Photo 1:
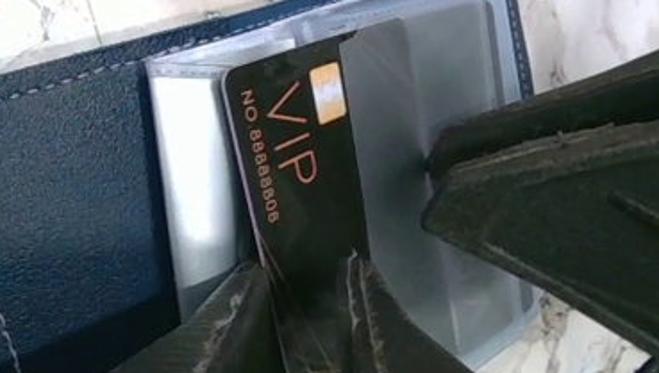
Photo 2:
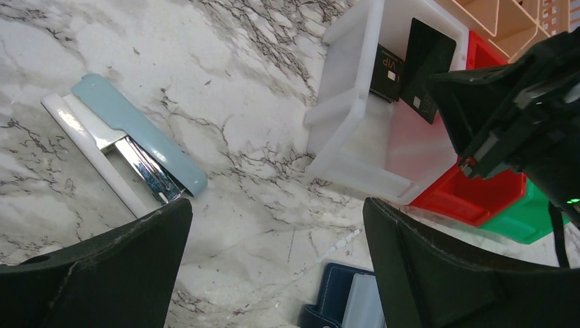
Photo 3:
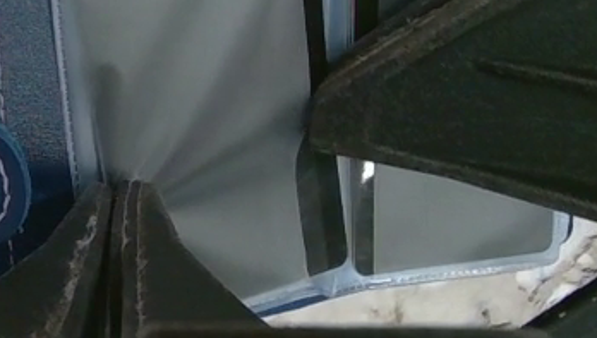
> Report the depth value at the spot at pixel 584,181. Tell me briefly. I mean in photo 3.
Close to 14.7 centimetres.
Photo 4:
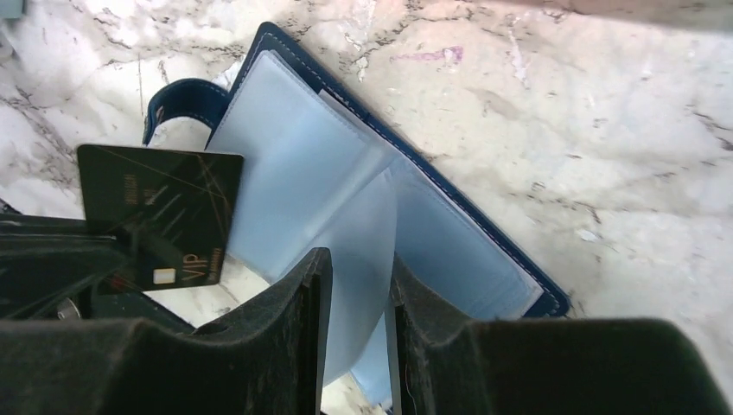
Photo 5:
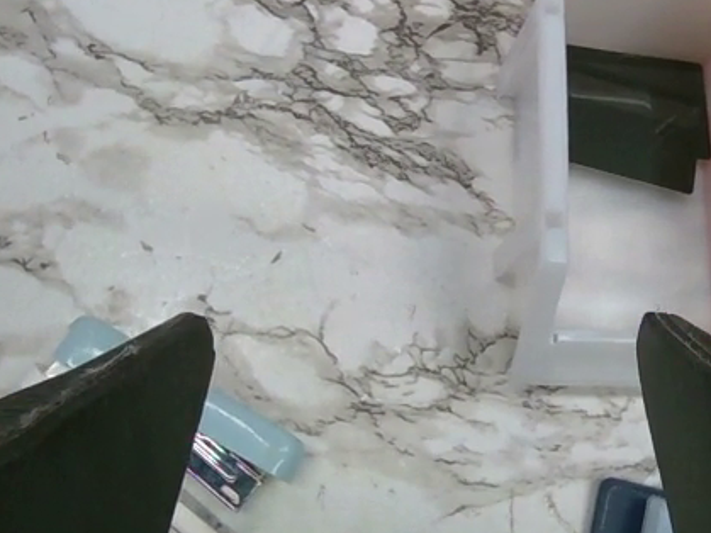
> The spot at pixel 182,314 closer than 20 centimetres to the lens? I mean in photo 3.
Yes
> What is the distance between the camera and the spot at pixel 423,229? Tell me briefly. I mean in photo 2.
10.0 centimetres or so.
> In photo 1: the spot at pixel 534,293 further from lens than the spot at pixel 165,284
Yes
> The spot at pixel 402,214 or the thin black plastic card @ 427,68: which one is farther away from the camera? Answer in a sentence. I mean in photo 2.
The thin black plastic card @ 427,68 is deeper.
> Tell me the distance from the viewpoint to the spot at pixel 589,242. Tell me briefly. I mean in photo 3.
Depth: 24.4 centimetres.
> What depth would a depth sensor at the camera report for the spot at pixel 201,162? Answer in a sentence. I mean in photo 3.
The camera is 15.5 centimetres from the spot at pixel 201,162.
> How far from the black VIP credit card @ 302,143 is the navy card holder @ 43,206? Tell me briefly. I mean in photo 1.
About 5.2 centimetres, straight-line.
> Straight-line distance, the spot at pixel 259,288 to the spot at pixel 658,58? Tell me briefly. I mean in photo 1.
Roughly 10.2 centimetres in a straight line.
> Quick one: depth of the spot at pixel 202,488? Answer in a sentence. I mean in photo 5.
It's 29.7 centimetres away.
